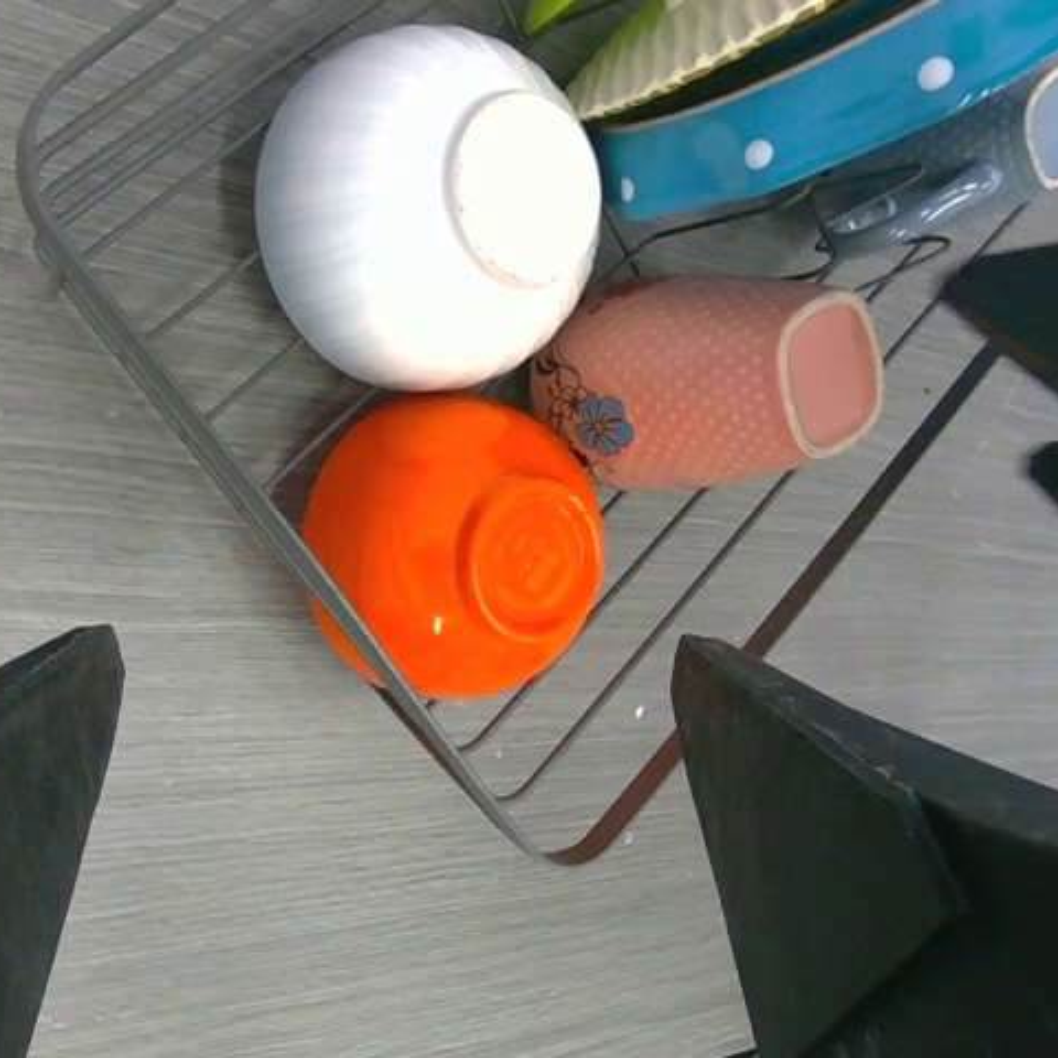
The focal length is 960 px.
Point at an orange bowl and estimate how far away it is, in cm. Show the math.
Pixel: (452, 508)
Edges: (375, 412), (555, 658)
Apparent size = sqrt((555 - 375)^2 + (658 - 412)^2) = 305 px
Real size: about 10.1 cm
Depth = focal length * real size / apparent size = 960 * 10.1 / 305 = 31.8 cm
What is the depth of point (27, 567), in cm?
30.2
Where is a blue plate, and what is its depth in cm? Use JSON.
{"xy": [873, 71], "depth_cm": 24.4}
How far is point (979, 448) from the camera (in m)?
0.570
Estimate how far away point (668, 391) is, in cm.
31.2
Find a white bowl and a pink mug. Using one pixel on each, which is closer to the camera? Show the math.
White bowl: at (426, 177), depth: about 26.5 cm
Pink mug: at (704, 373), depth: about 30.2 cm
Compare the depths: 26.5 < 30.2
Answer: white bowl
